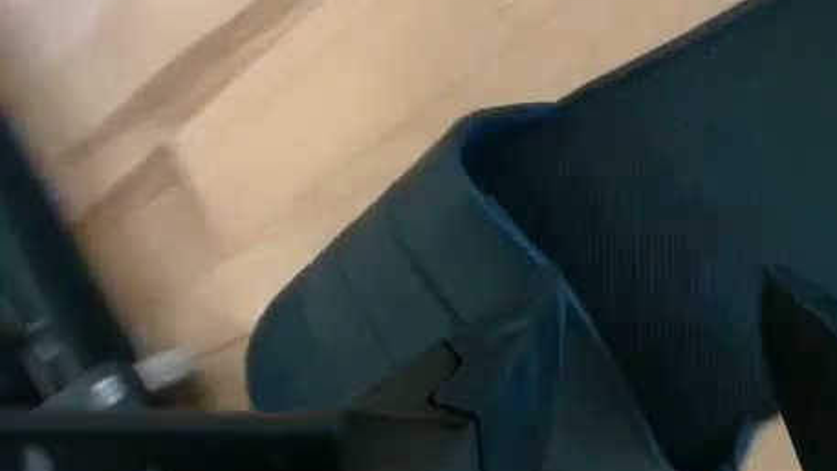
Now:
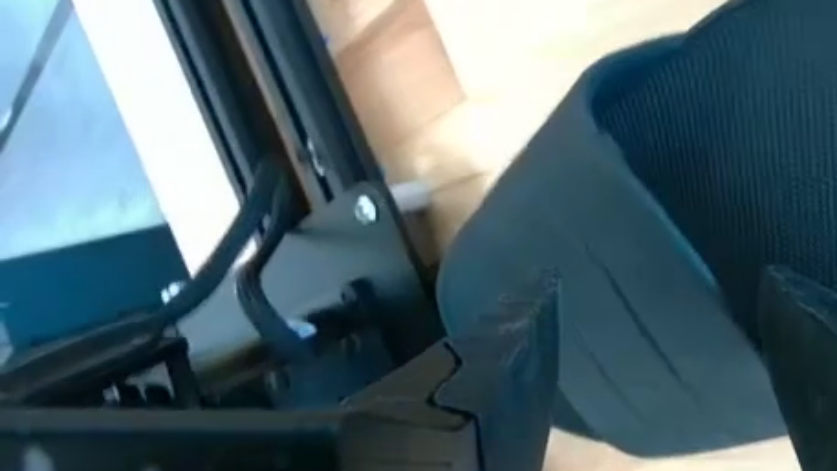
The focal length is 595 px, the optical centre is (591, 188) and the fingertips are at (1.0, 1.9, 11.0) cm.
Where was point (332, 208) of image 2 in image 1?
[63, 396]
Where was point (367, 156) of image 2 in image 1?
[113, 330]
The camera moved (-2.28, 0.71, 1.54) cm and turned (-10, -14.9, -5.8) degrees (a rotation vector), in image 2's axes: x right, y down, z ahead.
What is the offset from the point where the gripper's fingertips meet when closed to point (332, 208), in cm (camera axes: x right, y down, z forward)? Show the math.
In image 1: (63, 396)
Lens distortion: small, but there's too little parallax to triangulate reliably
Depth ≈ 21.7 cm
Right of the camera = (x − centre x) × depth ÷ focal length = (332 − 591) × 21.7 ÷ 595 = -9.4 cm
Down from the camera = (y − centre y) × depth ÷ focal length = (208 − 188) × 21.7 ÷ 595 = 0.7 cm
From the fingertips = (right, down, depth) − fingertips = (-9.4, 0.7, 21.7) − (1.0, 1.9, 11.0) = (-10.4, -1.2, 10.7) cm
Between the fingers? no
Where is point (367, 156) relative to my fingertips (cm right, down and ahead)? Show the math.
In image 1: (113, 330)
Lens distortion: small, but there's too little parallax to triangulate reliably
Depth ≈ 22.4 cm
Right of the camera = (x − centre x) × depth ÷ focal length = (367 − 591) × 22.4 ÷ 595 = -8.4 cm
Down from the camera = (y − centre y) × depth ÷ focal length = (156 − 188) × 22.4 ÷ 595 = -1.2 cm
From the fingertips = (right, down, depth) − fingertips = (-8.4, -1.2, 22.4) − (1.0, 1.9, 11.0) = (-9.4, -3.1, 11.4) cm
Between the fingers? no
